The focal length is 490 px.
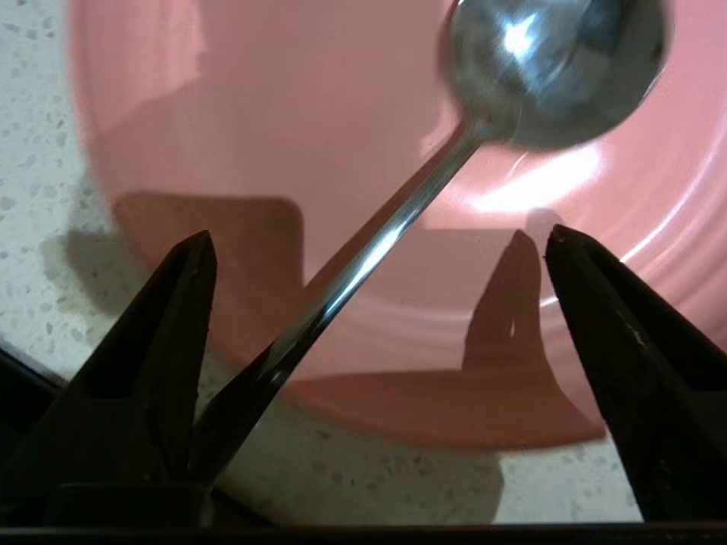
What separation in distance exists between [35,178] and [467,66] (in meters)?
0.129

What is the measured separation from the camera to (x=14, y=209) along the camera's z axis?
0.140 metres

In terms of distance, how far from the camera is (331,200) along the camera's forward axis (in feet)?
0.451

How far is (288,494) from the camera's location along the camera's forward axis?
0.143 m

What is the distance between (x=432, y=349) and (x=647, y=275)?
6.1 cm

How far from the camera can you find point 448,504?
5.61 inches

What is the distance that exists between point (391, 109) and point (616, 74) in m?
0.059

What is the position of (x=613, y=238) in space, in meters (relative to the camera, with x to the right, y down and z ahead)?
(0.068, -0.009, 0.138)

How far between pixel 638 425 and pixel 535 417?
1.44 inches

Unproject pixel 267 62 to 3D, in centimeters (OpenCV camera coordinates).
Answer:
(-2.7, -5.8, 13.4)

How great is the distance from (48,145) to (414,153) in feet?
0.354

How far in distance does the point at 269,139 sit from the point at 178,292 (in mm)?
54

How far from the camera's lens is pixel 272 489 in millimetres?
143

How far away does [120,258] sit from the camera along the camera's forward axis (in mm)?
140

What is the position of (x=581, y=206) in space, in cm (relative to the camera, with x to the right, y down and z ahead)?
(6.0, -1.8, 13.8)

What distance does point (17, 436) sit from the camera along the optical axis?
13.4cm

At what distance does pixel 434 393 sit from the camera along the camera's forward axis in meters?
0.135

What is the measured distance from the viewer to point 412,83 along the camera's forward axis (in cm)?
13.7
